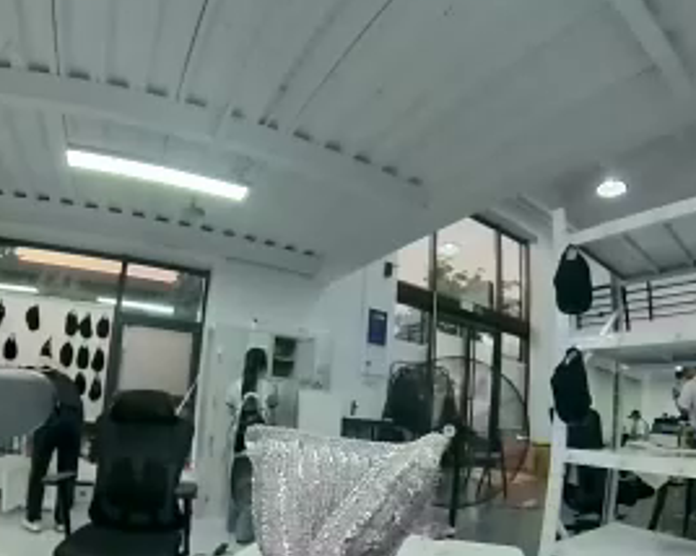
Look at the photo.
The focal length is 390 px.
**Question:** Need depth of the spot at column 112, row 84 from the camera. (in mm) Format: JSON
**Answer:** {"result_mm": 2078}

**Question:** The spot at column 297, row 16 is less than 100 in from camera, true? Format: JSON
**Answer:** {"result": true}

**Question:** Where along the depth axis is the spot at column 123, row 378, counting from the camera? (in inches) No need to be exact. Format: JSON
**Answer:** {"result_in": 136}

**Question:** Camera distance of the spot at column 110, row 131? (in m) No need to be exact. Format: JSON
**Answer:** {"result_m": 2.47}

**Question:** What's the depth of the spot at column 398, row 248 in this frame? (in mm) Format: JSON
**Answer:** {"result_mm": 3613}

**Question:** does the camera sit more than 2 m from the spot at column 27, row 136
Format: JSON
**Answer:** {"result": true}

